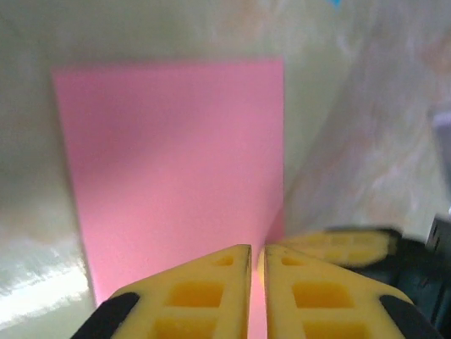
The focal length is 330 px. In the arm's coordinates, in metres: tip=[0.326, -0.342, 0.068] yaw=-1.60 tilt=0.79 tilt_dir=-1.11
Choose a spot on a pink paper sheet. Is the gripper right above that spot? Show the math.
Pink paper sheet: pixel (175, 152)
Going straight down, the gripper lands at: (172, 191)
Offset right in the picture ≈ 0.002 m
Offset up in the picture ≈ 0.017 m
Picture right, in the arm's axes = (cos(yaw), sin(yaw)) = (cos(-1.60), sin(-1.60)) = (-0.029, -1.000)
Picture up, in the arm's axes = (-sin(yaw), cos(yaw)) = (1.000, -0.029)
Move = offset right × picture right + offset up × picture up = 0.002 × (-0.029, -1.000) + 0.017 × (1.000, -0.029) = (0.017, -0.002) m
Goal = tip + move = (0.326, -0.342) + (0.017, -0.002) = (0.343, -0.344) m
Length of the move = √(0.017² + (-0.002)²) = 0.017 m
Lined up (within 0.02 m)? 0.017 < 0.02, so yes
